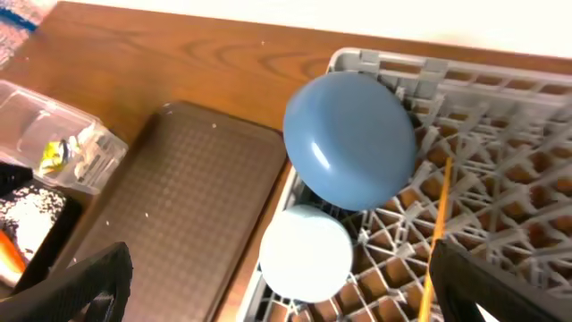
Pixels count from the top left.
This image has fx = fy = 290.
- to reach the cup do the jaws go right?
A) No B) Yes
- B
- From this vantage point, how far off is the cup?
A) 576mm B) 327mm C) 105mm D) 186mm
- B
